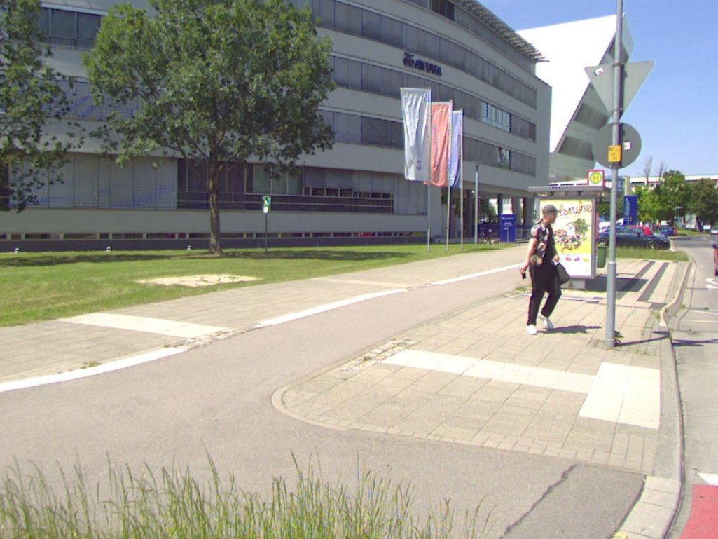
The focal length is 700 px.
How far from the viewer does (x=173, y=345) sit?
8.08m

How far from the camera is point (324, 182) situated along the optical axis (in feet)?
139

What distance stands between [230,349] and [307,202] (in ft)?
112

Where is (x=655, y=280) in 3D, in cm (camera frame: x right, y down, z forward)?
(787, 25, 1986)

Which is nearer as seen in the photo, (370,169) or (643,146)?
(643,146)

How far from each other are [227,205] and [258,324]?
2917 centimetres

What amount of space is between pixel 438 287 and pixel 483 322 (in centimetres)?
508

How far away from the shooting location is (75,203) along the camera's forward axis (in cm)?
3278

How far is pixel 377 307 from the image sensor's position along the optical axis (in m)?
11.9

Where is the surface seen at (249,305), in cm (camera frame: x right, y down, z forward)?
(-187, 58, 1160)

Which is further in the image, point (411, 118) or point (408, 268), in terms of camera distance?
point (411, 118)

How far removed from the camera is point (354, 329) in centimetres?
960

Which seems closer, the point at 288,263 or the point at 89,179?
the point at 288,263

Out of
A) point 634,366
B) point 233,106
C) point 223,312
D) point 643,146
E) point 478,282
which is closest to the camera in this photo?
point 634,366

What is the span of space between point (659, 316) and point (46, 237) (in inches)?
1124

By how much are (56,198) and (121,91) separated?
26.2 ft

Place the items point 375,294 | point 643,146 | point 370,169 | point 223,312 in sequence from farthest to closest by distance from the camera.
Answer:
point 370,169 → point 375,294 → point 223,312 → point 643,146

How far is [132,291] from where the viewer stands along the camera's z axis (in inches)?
500

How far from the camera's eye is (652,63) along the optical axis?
9375 millimetres

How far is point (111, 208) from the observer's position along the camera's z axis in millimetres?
33739

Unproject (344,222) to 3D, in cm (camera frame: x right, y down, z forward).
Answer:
(-98, -285, 4392)

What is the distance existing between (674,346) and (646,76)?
3404 mm

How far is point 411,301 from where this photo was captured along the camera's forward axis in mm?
12899
